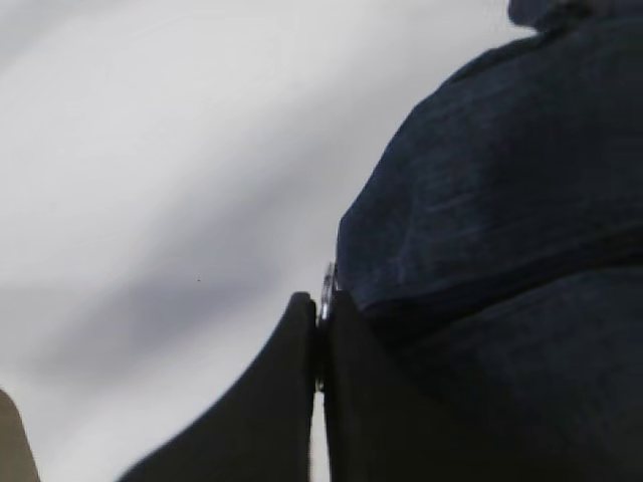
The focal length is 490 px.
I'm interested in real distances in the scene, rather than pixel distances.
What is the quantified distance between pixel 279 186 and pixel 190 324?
0.114 metres

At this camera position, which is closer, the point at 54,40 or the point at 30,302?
the point at 30,302

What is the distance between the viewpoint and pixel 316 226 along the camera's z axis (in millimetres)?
336

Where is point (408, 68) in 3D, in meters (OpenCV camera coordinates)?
(0.068, -0.125, 0.400)

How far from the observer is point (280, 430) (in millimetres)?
67

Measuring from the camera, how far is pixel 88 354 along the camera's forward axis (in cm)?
31.6

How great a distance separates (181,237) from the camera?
34.8 cm

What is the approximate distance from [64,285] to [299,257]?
16.5 centimetres

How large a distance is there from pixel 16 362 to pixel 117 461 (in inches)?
3.84

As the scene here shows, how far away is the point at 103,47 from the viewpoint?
464mm

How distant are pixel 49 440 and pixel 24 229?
158mm

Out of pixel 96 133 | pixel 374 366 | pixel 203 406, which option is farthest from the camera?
pixel 96 133

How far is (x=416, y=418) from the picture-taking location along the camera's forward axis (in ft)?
0.230

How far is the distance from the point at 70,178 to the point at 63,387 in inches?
6.42

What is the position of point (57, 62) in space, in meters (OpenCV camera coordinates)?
(-0.248, -0.149, 0.464)

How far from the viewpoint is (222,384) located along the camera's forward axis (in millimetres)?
295

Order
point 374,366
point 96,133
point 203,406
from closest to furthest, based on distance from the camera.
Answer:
point 374,366 < point 203,406 < point 96,133

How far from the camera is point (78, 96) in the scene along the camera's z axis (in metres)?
0.435

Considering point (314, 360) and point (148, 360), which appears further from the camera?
point (148, 360)

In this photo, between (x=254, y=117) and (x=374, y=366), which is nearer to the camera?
(x=374, y=366)

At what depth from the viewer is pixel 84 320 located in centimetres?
32.7

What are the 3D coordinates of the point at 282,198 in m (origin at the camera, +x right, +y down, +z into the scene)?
(-0.029, -0.017, 0.351)

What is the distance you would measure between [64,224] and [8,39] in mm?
258
